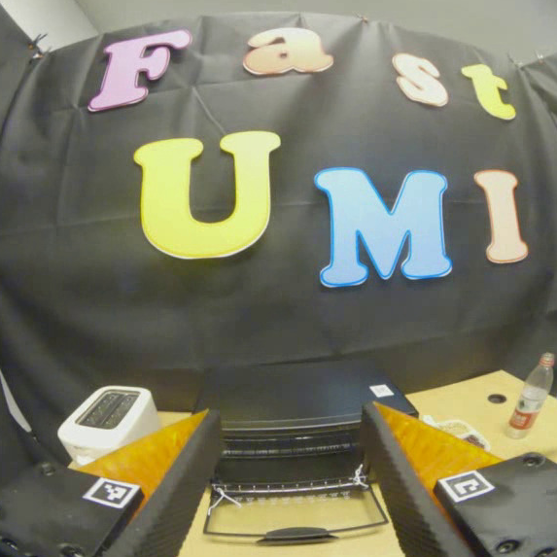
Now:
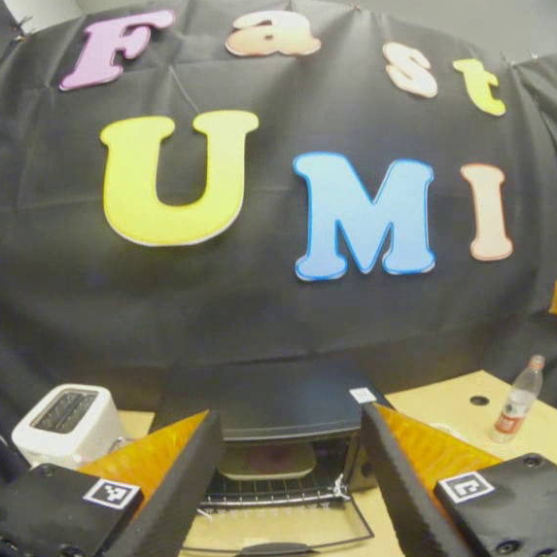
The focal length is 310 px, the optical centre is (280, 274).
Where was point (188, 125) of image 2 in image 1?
[215, 146]
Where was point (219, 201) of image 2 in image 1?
[248, 217]
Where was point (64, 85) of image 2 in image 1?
[92, 106]
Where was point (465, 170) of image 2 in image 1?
[478, 177]
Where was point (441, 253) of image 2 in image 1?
[458, 258]
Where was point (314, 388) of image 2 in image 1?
[338, 386]
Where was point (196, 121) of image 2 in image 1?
[223, 142]
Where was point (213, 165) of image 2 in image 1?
[241, 183]
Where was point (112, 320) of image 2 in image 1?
[151, 326]
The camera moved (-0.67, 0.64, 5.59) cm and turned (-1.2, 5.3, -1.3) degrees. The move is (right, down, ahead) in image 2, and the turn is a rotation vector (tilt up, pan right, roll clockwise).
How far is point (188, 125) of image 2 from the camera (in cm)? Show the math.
Match in image 1: (215, 146)
Lens distortion: too large to triangulate
Depth by eye ≈ 59.5 cm
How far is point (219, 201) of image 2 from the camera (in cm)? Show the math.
Match in image 1: (248, 217)
Lens distortion: too large to triangulate
Depth by eye ≈ 61.0 cm
